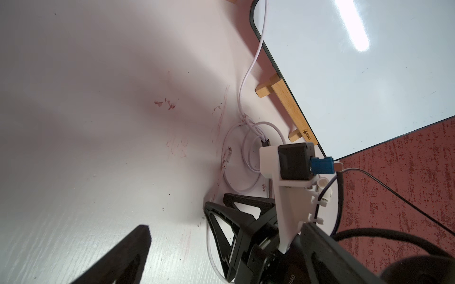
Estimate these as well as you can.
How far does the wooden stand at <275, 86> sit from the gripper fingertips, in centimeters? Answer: 24.1 cm
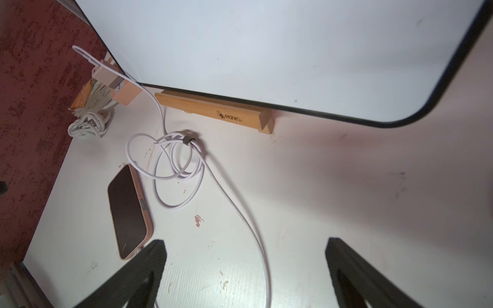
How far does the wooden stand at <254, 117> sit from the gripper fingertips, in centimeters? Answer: 12.0 cm
